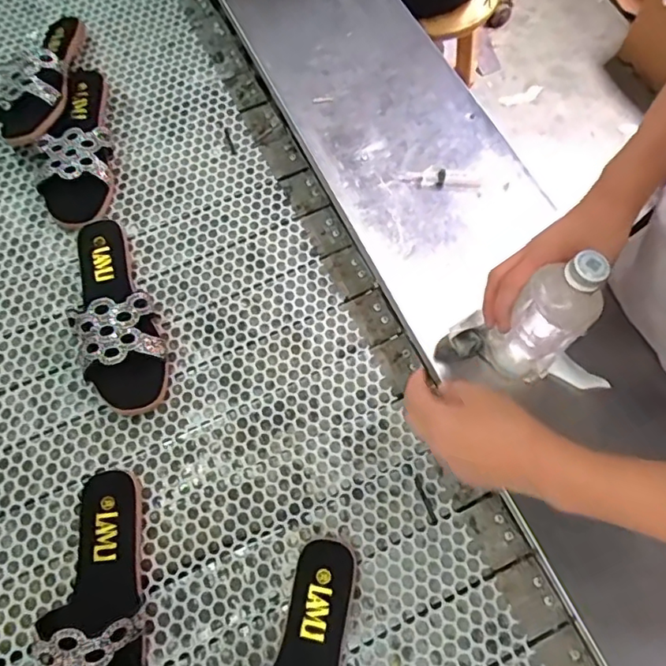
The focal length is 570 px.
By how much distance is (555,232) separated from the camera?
538mm

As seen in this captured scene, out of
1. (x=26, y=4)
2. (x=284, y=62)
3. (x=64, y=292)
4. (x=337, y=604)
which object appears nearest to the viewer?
(x=337, y=604)

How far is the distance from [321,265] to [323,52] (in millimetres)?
319

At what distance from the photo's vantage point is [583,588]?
0.555m

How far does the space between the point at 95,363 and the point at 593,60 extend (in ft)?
6.153

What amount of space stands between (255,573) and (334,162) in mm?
475

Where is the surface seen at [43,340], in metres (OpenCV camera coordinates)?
(-0.332, 0.009, 0.652)

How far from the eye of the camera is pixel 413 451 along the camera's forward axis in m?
0.598

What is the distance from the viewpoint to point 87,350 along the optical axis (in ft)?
1.967

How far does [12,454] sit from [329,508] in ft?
1.110

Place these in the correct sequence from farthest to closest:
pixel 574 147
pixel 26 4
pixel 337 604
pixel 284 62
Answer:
1. pixel 574 147
2. pixel 26 4
3. pixel 284 62
4. pixel 337 604

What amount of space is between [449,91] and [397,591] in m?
0.615

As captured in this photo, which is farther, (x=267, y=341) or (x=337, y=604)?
(x=267, y=341)

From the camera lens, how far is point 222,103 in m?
0.789

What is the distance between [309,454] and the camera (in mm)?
601

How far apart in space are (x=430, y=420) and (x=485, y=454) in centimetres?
6.9

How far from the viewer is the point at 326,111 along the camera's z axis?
0.746 m

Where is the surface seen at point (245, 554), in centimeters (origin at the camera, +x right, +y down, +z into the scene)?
(-8.6, 21.8, 56.1)

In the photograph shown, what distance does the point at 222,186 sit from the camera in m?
0.734

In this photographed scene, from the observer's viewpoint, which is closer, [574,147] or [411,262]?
[411,262]

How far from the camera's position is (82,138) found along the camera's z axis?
0.714 m

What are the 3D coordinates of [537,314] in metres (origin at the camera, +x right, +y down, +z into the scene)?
(0.178, -0.016, 0.496)

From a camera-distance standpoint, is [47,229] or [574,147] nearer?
[47,229]
